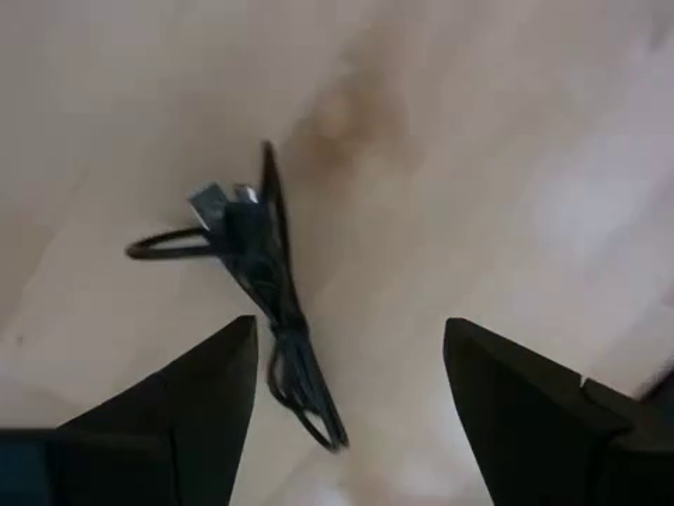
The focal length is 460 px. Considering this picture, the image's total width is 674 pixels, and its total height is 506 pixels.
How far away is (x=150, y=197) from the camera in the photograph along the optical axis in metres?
0.152

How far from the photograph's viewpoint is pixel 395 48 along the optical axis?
0.155 meters

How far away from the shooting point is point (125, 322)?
0.544 ft

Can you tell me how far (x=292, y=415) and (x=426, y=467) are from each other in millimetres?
82

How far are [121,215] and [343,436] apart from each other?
0.454ft

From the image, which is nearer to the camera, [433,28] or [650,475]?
[650,475]

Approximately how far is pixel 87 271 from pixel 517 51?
0.564 feet

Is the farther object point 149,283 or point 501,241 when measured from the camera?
point 501,241

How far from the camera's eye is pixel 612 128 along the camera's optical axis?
188 millimetres

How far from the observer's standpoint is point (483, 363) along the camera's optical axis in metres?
0.085

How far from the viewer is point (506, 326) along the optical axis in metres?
0.213

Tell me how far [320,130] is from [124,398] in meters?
0.118

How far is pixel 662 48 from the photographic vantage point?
181 mm

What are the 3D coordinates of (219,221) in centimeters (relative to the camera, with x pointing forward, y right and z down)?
(15.6, -4.1, -1.1)

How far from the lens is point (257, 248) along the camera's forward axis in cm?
15.7

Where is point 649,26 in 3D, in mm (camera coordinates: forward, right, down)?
(176, 113, -83)

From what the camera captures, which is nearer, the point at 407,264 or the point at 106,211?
the point at 106,211
